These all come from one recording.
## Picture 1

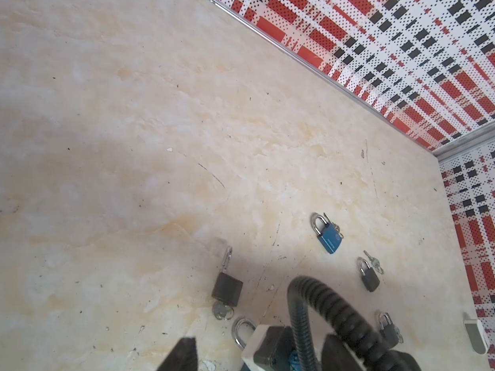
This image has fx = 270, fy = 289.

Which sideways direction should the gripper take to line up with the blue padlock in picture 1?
right

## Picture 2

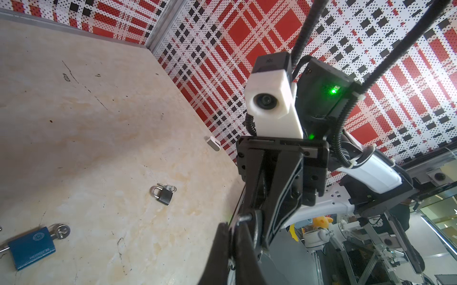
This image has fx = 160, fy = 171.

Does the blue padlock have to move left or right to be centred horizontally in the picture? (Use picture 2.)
right

